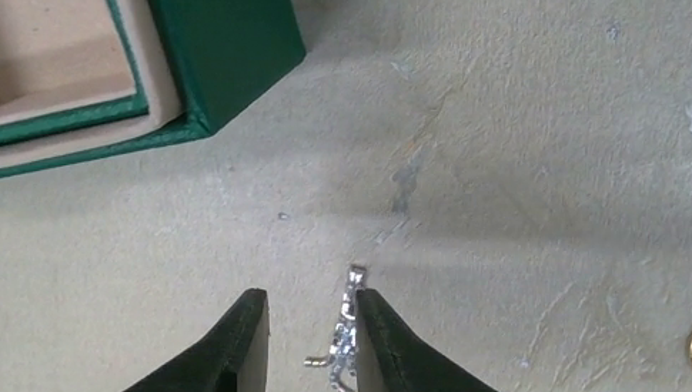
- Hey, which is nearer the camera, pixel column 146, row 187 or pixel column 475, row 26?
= pixel column 475, row 26
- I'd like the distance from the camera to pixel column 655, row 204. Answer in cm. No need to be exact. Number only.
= 15
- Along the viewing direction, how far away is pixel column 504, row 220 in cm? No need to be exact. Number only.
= 16
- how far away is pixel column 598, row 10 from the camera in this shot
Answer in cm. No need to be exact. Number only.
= 14
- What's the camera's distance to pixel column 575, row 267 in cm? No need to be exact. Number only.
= 16
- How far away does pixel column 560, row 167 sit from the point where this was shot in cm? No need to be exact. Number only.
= 15
